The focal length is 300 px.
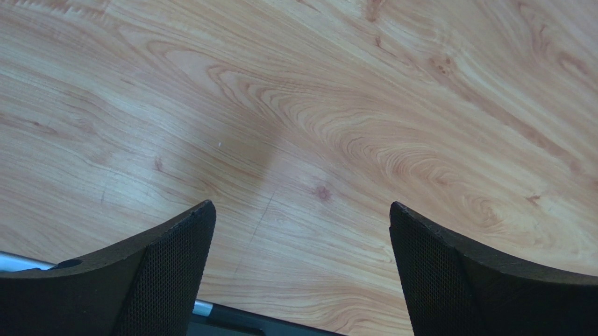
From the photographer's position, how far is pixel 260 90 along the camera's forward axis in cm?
23.8

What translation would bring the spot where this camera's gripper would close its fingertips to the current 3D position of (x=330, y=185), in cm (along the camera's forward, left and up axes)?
(11.5, -2.4, 0.6)

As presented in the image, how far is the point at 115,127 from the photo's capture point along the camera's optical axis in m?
0.209

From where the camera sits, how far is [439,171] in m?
0.300

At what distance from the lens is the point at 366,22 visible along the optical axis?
0.852ft

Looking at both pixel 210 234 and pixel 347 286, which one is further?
pixel 347 286

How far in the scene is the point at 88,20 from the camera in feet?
0.651

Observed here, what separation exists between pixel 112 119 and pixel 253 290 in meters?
0.169

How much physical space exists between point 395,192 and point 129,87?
0.770ft

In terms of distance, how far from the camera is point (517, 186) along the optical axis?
0.336 m

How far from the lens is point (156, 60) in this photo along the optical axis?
0.699 ft

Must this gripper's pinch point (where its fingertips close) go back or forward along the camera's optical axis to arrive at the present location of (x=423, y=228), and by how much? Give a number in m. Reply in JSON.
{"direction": "back", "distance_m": 0.042}

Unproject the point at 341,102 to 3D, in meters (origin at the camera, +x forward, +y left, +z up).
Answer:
(0.260, -0.033, 0.058)

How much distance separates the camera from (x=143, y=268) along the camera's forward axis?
0.082 metres

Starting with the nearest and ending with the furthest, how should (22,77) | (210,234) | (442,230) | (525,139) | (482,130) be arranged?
(442,230)
(210,234)
(22,77)
(482,130)
(525,139)

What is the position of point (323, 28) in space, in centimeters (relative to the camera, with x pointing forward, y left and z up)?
(24.9, -1.7, 11.8)

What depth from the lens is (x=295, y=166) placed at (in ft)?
0.830

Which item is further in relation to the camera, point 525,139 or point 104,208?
point 525,139

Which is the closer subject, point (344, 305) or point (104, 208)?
point (104, 208)

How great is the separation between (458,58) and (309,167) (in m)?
0.184

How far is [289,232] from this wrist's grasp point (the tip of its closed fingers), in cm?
11.3

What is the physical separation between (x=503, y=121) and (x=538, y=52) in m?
0.088

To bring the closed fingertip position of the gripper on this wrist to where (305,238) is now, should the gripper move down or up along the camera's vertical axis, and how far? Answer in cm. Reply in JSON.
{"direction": "down", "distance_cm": 3.9}

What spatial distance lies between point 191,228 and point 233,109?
13.5cm

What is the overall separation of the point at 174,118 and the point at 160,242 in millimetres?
150

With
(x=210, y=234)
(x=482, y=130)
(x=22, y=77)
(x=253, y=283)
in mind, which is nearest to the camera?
(x=210, y=234)

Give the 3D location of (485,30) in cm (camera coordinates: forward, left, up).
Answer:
(30.0, -18.2, 14.1)
